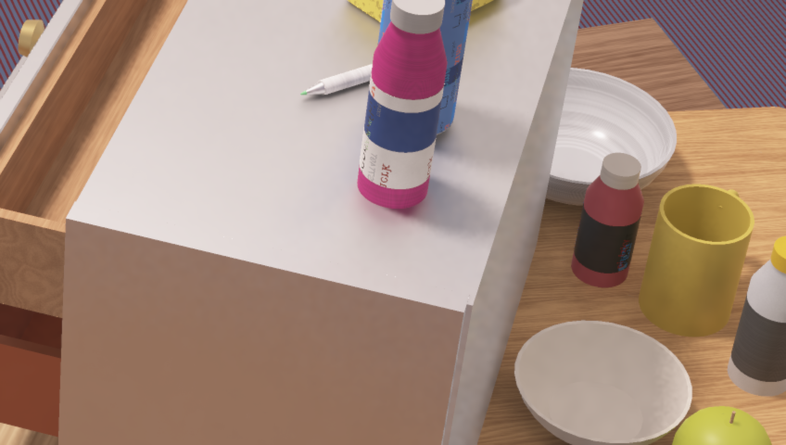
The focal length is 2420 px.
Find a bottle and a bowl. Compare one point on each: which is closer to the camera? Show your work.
Bottle: at (403, 106), depth ~ 139.5 cm
Bowl: at (602, 384), depth ~ 181.8 cm
Compare the depths: 139.5 < 181.8
Closer to the camera: bottle
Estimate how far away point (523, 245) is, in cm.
175.5
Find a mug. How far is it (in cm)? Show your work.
Position in the image: (695, 260)
Edges: (679, 335), (713, 187)
Size in the image = sqrt((713 - 679)**2 + (335 - 187)**2) = 152 px
Actual size ~ 11.8 cm
Distance from the camera = focal length * actual size / size in the image = 2420 * 11.8 / 152 = 187.9 cm
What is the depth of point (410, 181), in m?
1.43
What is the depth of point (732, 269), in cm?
184.5
